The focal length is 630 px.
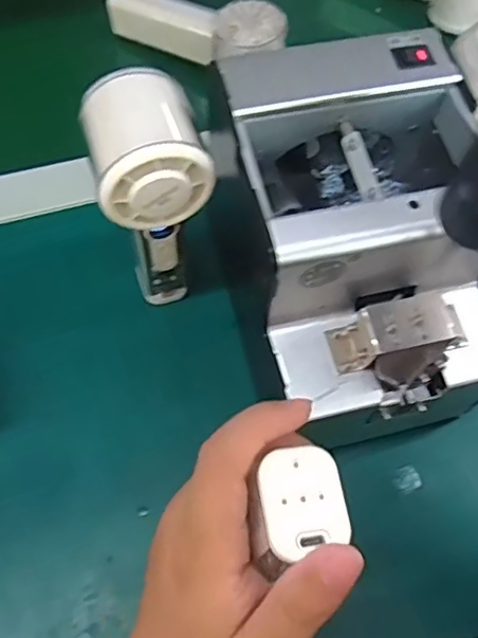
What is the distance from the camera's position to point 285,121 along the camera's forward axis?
31.6 cm

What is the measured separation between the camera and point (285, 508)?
22.0 centimetres

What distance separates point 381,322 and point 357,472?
15.6cm

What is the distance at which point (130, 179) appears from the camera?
0.298m

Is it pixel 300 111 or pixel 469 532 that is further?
pixel 469 532

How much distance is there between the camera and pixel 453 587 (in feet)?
1.343

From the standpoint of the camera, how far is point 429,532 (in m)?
0.419

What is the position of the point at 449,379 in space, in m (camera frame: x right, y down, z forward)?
(0.110, 0.032, 0.325)

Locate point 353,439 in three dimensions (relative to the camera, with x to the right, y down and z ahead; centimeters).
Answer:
(8.0, 8.4, 43.4)

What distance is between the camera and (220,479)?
22.4cm

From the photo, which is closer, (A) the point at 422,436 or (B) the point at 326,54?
(B) the point at 326,54

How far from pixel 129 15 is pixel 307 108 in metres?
0.261

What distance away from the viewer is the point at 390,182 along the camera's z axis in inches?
15.23

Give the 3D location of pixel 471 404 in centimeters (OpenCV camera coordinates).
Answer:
(15.3, 5.6, 40.8)

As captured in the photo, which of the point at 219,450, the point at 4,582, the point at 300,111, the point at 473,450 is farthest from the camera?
the point at 473,450

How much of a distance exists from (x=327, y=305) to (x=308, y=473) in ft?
0.433

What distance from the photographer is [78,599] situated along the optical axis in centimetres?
35.9

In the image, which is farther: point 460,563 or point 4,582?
point 460,563

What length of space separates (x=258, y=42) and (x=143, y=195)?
0.218 meters

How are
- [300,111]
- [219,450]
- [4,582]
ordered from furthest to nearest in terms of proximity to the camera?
[4,582], [300,111], [219,450]

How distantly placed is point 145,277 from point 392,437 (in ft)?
0.658

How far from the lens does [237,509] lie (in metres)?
0.221

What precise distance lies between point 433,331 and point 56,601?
0.257 m
